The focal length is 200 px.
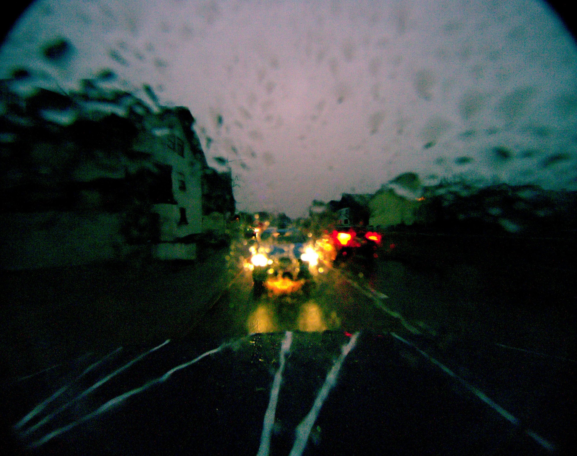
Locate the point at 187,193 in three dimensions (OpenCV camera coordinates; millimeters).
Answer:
(-8832, -3169, 17577)

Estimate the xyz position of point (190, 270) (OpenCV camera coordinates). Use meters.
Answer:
(-3.97, 1.62, 8.11)

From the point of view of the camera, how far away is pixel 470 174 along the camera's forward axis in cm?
3035

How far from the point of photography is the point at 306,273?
17.4 ft

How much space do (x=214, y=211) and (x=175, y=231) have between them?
13797 mm

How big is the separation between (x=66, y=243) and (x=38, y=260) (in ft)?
3.79

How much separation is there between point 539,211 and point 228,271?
63939 mm

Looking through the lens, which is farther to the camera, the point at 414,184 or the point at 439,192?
the point at 414,184

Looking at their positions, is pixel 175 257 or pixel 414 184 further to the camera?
pixel 414 184

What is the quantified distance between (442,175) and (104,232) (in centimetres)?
4090

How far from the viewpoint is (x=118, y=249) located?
799cm

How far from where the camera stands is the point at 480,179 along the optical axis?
2744 cm

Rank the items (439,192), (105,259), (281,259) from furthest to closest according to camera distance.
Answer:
(439,192) → (105,259) → (281,259)

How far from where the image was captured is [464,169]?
28.3m

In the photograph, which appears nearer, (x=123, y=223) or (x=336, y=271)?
(x=336, y=271)

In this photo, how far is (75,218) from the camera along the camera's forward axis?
7.78 metres

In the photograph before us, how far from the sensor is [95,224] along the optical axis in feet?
25.8

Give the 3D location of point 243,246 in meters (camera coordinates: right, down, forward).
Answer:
(-4.18, 1.48, 18.48)

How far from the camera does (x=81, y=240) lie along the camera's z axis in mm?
7822

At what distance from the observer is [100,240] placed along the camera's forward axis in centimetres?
790

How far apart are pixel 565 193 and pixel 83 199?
78249 mm

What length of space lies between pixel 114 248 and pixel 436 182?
41.5 meters

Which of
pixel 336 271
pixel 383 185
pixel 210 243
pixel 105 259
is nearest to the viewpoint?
pixel 336 271
